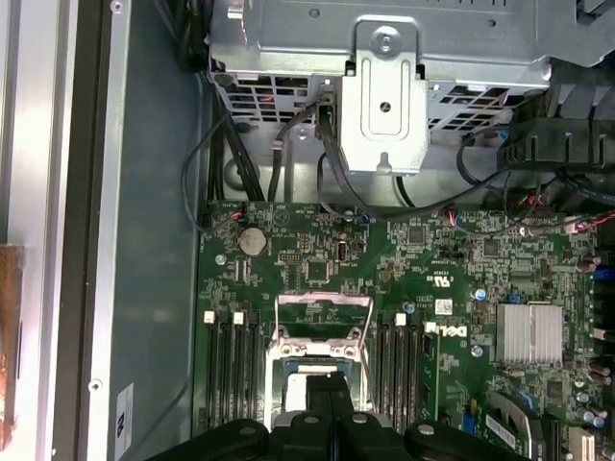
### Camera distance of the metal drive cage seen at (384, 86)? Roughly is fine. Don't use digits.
Twenty-one centimetres

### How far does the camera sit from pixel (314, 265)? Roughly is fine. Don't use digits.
Twenty-nine centimetres

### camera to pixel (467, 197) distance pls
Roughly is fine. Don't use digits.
Thirty centimetres

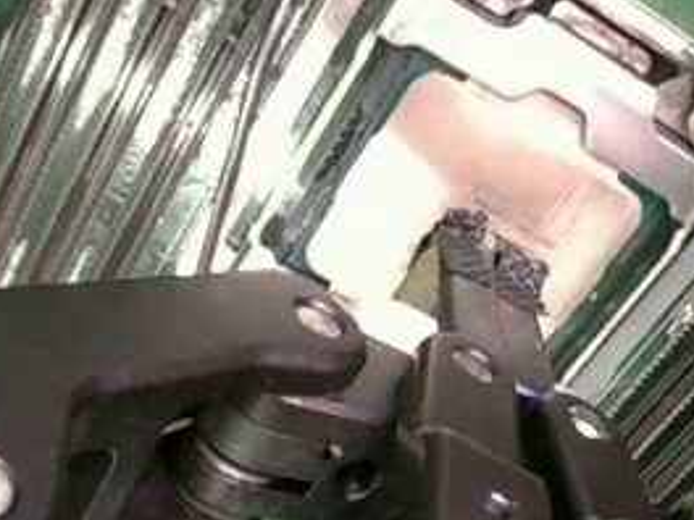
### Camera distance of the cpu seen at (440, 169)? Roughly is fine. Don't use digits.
Sixteen centimetres

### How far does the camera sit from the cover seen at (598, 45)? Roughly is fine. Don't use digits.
Sixteen centimetres

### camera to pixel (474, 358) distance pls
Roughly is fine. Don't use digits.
Twelve centimetres

